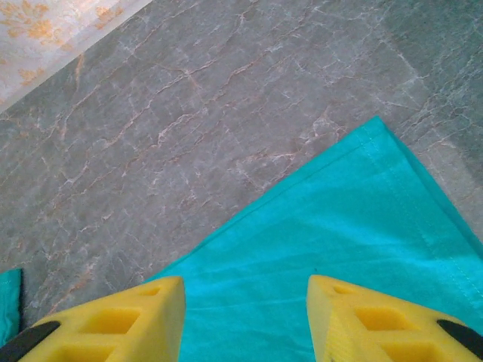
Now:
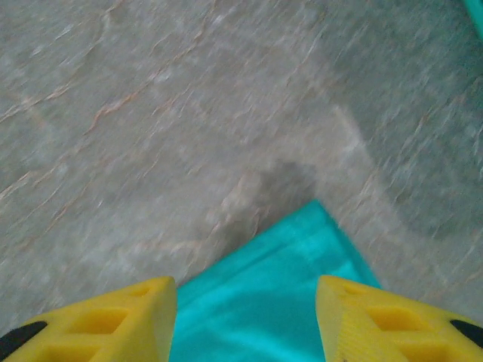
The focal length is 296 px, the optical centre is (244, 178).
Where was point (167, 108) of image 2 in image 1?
[277, 67]
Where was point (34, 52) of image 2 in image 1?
[195, 43]
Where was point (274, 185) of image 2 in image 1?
[351, 110]
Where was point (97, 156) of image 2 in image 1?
[228, 101]
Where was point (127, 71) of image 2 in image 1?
[252, 47]
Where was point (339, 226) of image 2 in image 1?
[403, 137]
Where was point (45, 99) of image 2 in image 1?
[199, 69]
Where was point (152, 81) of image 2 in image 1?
[268, 51]
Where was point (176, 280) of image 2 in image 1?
[276, 180]
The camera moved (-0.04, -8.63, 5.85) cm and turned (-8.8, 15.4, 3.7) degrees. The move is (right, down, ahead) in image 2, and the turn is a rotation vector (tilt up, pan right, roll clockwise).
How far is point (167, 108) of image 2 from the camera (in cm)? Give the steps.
Same point in image 1: (277, 67)
Lens distortion: small
Without the rotation = (277, 67) rotated by (8.8, -15.4, -3.7) degrees = (187, 10)
Disparity in y = 10 − 108 = -98 px
Pixels from centre = 10 − 178 = -168 px
Depth = (focal length × move down − pixels from centre × move ahead) ÷ disparity = (296 × (-8.63) − (-168) × 5.85) ÷ (-98) = (-2554.48 − (-982.8)) ÷ (-98) = -1571.68 ÷ (-98) = 16.0 cm
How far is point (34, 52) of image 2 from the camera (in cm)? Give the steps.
Same point in image 1: (195, 43)
Lens distortion: small
Without the rotation = (195, 43) rotated by (8.8, -15.4, -3.7) degrees = (85, -27)
Disparity in y = -27 − 52 = -79 px
Pixels from centre = -27 − 178 = -205 px
Depth = (focal length × move down − pixels from centre × move ahead) ÷ disparity = (296 × (-8.63) − (-205) × 5.85) ÷ (-79) = (-2554.48 − (-1199.25)) ÷ (-79) = -1355.23 ÷ (-79) = 17.2 cm
